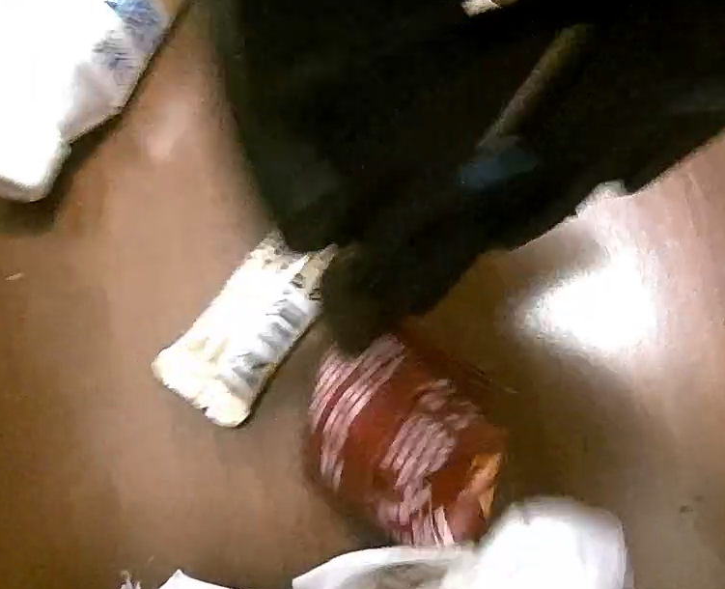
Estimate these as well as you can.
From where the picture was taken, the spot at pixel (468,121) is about 0.083 meters away.
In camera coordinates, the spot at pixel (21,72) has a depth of 0.180 meters.
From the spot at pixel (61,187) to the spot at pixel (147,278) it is 0.044 meters.
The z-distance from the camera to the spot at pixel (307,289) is 0.199 meters.
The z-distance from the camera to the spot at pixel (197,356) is 0.197 meters.
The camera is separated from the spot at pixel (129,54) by 0.205 meters.
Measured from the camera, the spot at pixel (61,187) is 0.215 meters away.
